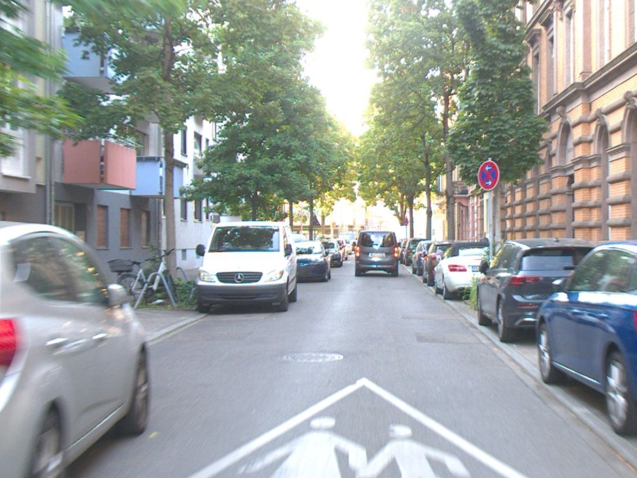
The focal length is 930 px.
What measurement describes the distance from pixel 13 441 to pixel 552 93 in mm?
32675

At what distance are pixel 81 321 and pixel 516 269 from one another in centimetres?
864

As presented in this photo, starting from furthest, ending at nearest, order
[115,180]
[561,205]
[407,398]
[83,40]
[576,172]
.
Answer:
1. [561,205]
2. [576,172]
3. [115,180]
4. [83,40]
5. [407,398]

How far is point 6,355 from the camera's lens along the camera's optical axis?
4621 millimetres

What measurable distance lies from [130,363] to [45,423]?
2404 mm

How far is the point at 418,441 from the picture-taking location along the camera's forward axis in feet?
22.8

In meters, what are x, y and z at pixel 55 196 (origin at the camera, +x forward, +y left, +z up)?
(24.71, 6.73, 1.04)

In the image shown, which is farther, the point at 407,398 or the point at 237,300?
the point at 237,300

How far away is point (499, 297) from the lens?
1364 centimetres

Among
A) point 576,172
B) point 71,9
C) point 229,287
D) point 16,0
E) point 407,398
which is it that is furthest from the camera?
point 576,172

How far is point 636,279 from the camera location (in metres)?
7.26

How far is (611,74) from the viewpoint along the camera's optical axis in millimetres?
25015

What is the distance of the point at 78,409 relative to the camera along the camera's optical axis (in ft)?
17.9

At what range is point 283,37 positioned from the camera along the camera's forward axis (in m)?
20.5

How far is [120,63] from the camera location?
22546 millimetres

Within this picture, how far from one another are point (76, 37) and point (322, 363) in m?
17.1

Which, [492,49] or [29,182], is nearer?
[492,49]

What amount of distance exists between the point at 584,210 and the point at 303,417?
2173 centimetres

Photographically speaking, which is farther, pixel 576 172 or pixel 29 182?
pixel 576 172

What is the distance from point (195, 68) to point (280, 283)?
8.99m

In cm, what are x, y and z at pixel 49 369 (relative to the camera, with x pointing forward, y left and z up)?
(489, 136, -63)

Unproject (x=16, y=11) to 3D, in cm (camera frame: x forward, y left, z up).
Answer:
(670, 210, 151)

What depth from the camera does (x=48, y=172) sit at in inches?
950
